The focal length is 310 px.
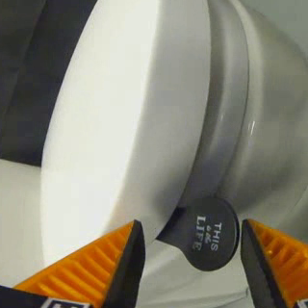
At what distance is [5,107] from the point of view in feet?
3.593

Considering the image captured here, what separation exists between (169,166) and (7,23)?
1041 millimetres

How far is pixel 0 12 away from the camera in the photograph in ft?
2.855

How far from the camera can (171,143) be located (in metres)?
0.158

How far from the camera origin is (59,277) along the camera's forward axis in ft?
0.341

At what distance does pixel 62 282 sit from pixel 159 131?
3.73 inches

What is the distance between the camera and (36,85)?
1.086m

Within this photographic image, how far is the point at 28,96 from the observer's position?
1103mm

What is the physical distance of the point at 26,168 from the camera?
572 mm

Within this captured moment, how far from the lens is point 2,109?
1.095 metres

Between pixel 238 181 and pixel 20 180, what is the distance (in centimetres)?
47.7

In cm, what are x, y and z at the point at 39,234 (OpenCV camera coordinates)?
(-19.0, 16.1, 47.8)

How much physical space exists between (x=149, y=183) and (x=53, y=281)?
0.261 feet

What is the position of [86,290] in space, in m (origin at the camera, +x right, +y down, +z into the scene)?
(-0.025, 0.057, 0.098)

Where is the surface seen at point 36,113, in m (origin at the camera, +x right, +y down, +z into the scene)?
(-0.463, -0.163, 1.156)

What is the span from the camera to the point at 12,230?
0.464 metres
